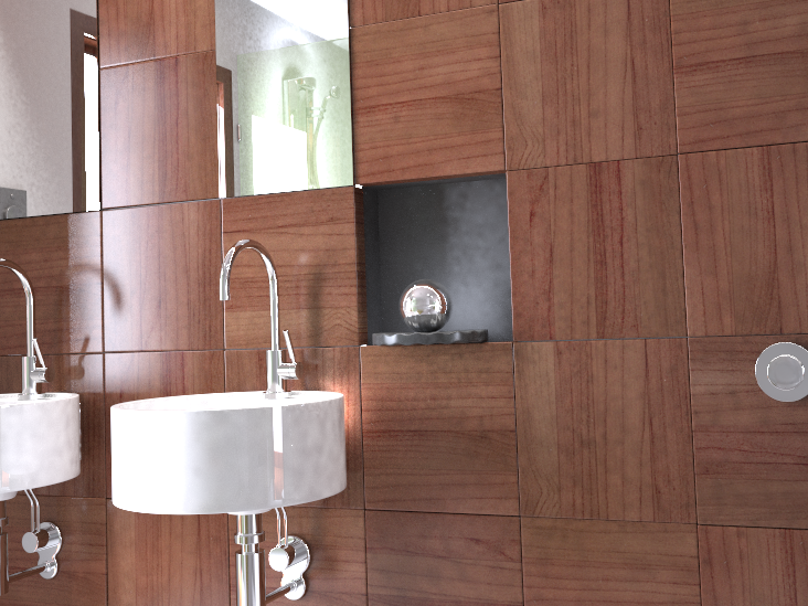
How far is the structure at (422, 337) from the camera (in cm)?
187.2
